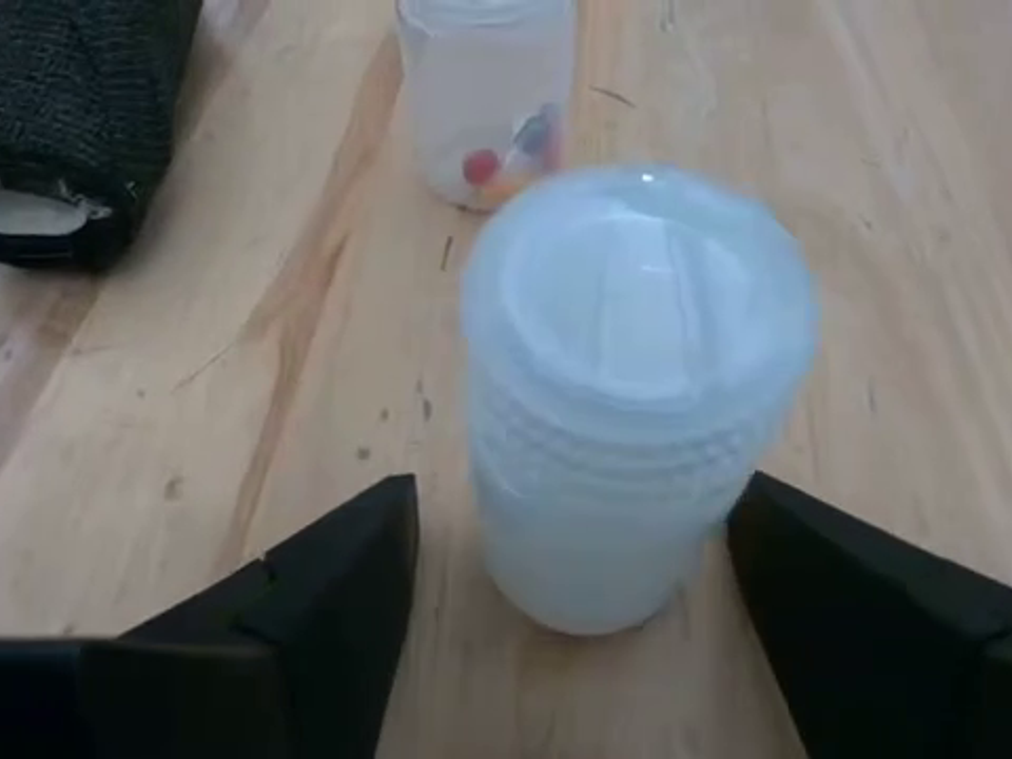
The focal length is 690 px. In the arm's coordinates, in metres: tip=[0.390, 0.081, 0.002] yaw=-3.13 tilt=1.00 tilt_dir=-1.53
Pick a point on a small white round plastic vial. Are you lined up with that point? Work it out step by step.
Small white round plastic vial: pixel (633, 391)
Going straight down, the gripper lands at: (571, 501)
Error right in the picture ≈ 0.003 m
Error up in the picture ≈ -0.016 m (measured in the arm's xy plane; from this camera angle, the point appears above the landing spot)
Picture right, in the arm's axes = (cos(yaw), sin(yaw)) = (cos(-3.13), sin(-3.13)) = (-1.000, -0.012)
Picture up, in the arm's axes = (-sin(yaw), cos(yaw)) = (0.012, -1.000)
Move = error right × picture right + error up × picture up = 0.003 × (-1.000, -0.012) + (-0.016) × (0.012, -1.000) = (-0.003, 0.016) m
New position = tip + move = (0.390, 0.081) + (-0.003, 0.016) = (0.387, 0.097) m
Distance to move = √((-0.003)² + 0.016²) = 0.016 m
Lined up (within 0.02 m)? 0.016 < 0.02, so yes
